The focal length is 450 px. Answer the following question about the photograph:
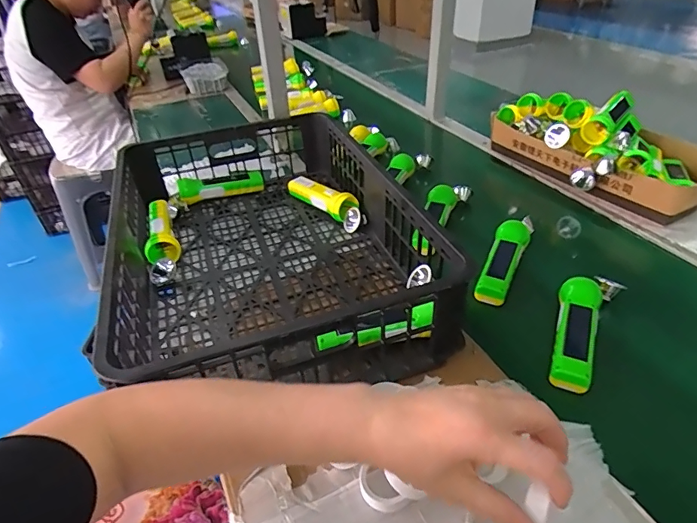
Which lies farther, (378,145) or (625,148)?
(378,145)

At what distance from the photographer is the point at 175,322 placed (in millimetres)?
585

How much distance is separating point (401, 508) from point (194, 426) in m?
0.22

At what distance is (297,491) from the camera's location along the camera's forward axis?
0.43 m

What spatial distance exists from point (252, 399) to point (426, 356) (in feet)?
0.88

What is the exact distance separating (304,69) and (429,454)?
3.825ft

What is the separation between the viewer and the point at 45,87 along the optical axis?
832 mm

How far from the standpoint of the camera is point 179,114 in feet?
3.34

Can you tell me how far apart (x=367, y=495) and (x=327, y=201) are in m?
0.46

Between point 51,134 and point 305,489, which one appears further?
point 51,134

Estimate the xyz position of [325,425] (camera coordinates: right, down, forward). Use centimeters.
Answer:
(-1.6, 11.3, 31.2)

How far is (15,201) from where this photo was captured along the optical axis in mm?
1365

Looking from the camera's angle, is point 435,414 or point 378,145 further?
point 378,145

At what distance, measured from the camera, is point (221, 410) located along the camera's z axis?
309 millimetres

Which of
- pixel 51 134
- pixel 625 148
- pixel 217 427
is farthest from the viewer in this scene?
pixel 51 134

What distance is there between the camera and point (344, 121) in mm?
1072

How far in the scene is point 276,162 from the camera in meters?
0.87

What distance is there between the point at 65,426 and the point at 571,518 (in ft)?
1.36

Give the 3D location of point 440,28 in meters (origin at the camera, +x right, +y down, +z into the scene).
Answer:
(0.177, -0.449, 0.870)

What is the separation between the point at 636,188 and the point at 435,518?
58.2cm

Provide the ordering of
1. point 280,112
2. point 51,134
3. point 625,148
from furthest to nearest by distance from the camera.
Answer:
1. point 51,134
2. point 280,112
3. point 625,148

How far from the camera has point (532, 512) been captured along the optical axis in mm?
304

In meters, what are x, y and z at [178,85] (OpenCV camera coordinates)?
(-0.404, -0.417, 1.071)
